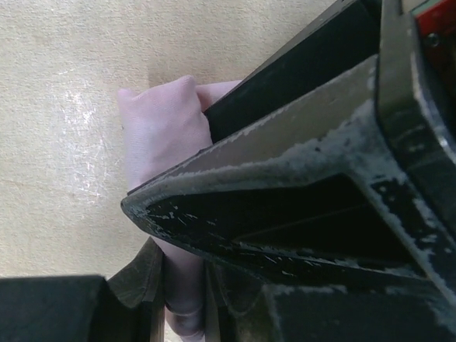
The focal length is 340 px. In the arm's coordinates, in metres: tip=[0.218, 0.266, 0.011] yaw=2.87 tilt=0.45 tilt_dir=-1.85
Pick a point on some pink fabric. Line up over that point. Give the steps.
Pink fabric: at (163, 118)
Going straight down, the gripper lands at: (185, 233)
Offset right in the picture ≈ -0.008 m
Offset up in the picture ≈ 0.058 m
Picture right, in the arm's axes = (cos(yaw), sin(yaw)) = (cos(2.87), sin(2.87)) = (-0.963, 0.268)
Picture up, in the arm's axes = (-sin(yaw), cos(yaw)) = (-0.268, -0.963)
Move = offset right × picture right + offset up × picture up = -0.008 × (-0.963, 0.268) + 0.058 × (-0.268, -0.963) = (-0.008, -0.058) m
Target = tip + move = (0.218, 0.266) + (-0.008, -0.058) = (0.210, 0.208) m
Distance to move = √((-0.008)² + (-0.058)²) = 0.059 m
Lined up before the move (within 0.02 m)? 0.059 ≥ 0.02, so no
